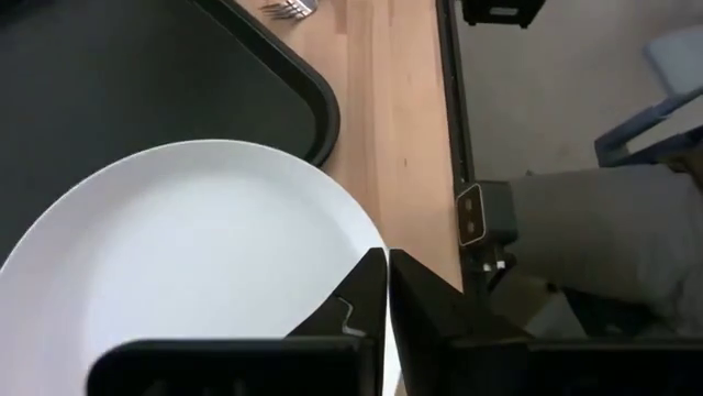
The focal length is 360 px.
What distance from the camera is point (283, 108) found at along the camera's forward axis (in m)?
0.338

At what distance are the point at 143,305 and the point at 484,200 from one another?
26.5cm

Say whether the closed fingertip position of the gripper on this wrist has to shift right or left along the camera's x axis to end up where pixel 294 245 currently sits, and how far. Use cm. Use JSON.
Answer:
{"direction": "left", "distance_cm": 5.8}

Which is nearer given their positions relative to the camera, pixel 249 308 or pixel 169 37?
pixel 249 308

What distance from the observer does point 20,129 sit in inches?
12.12

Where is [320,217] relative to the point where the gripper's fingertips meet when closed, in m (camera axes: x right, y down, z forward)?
(-0.038, -0.006, 0.177)

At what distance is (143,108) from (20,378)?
0.223 m

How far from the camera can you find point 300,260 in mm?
282

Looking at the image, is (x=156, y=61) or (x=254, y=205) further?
(x=156, y=61)

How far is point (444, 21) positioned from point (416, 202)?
212 mm

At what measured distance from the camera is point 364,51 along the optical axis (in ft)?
1.194

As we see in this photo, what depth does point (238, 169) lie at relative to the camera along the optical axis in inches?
11.08

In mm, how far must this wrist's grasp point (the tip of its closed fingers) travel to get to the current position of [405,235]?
205

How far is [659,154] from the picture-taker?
2.219 ft

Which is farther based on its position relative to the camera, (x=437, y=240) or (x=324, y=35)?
(x=324, y=35)

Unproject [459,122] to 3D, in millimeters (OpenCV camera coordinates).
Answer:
(103, -77, 349)

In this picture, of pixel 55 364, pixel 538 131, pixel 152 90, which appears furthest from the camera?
pixel 538 131

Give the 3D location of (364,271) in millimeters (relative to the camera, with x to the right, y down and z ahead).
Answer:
(2, 17, 88)

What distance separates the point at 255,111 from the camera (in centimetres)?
33.4

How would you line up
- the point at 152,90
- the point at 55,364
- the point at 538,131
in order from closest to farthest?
the point at 55,364 → the point at 152,90 → the point at 538,131

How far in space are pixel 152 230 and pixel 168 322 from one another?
71 mm

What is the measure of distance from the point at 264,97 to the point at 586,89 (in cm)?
141.7

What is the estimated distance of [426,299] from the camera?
0.072 m

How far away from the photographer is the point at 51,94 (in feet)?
1.047

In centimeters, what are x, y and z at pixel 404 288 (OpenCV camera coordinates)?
(1.2, 2.0, 8.2)

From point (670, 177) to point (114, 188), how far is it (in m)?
0.768

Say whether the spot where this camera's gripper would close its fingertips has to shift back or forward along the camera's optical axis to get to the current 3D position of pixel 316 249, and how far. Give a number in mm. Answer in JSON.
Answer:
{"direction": "forward", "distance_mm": 174}
